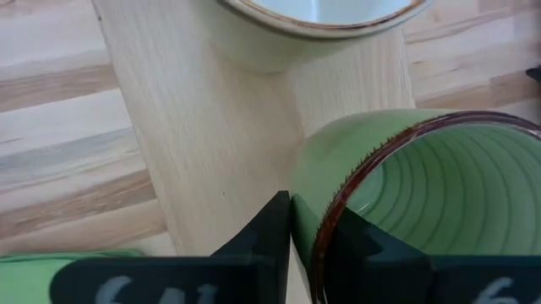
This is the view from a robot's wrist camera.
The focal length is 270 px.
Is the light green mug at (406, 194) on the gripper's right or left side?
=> right
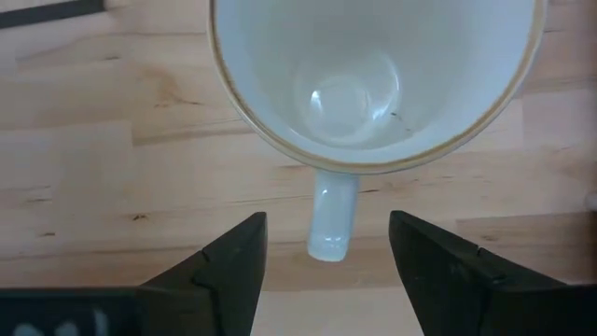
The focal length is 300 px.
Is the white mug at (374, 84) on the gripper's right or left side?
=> right
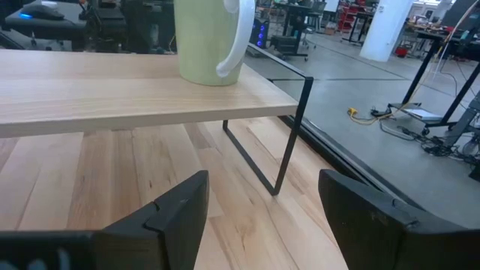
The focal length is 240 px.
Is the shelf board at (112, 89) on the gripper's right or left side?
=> left
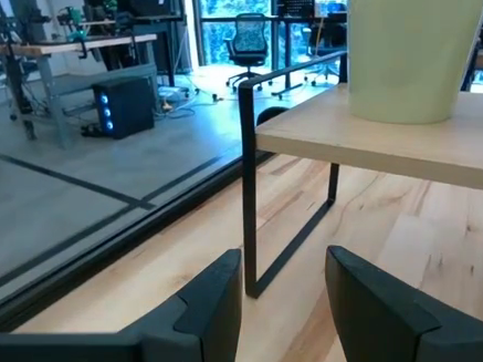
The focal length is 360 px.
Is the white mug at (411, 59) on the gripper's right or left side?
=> right
